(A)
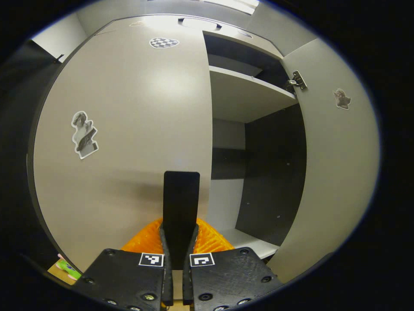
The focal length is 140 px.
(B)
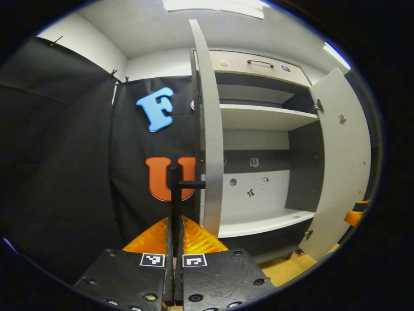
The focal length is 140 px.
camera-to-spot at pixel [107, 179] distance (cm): 56.7
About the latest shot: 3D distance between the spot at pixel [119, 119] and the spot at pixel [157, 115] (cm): 20.8
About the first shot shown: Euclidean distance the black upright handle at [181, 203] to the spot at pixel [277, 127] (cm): 33.4
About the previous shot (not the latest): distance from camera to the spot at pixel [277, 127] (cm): 32.6
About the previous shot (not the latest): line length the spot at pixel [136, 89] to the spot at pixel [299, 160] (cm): 33.0
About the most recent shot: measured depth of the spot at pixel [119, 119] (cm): 58.8
